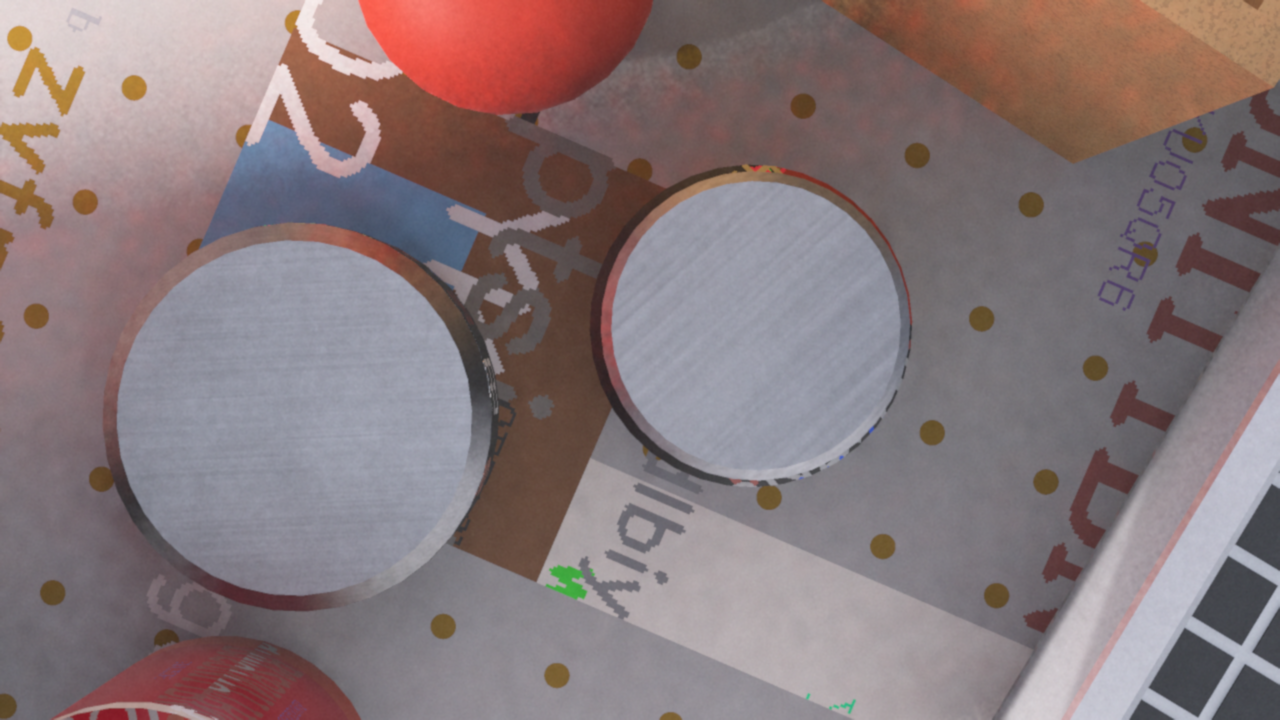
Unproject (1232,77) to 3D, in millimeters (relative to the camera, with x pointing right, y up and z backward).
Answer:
(96, 46, -375)

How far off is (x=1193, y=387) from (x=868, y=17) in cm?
11.4

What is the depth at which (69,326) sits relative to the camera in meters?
0.536

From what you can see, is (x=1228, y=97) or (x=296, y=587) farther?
(x=296, y=587)

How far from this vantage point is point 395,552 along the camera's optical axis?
1.645ft

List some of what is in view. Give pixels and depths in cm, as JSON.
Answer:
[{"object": "can", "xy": [300, 416], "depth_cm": 50.1}]

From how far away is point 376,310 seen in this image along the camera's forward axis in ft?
1.643

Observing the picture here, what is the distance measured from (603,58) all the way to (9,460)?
16.9 cm

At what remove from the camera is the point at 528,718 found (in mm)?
537

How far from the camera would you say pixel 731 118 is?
21.07 inches

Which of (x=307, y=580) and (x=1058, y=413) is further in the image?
(x=1058, y=413)

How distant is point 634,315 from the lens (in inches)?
17.06

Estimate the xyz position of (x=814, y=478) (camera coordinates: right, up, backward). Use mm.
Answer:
(40, -27, -536)

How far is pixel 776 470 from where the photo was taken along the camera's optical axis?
434 millimetres

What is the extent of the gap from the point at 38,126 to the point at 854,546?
0.212 m

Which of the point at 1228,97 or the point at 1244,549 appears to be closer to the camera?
the point at 1228,97

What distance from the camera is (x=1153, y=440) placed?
536mm

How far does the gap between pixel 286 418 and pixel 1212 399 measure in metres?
0.196
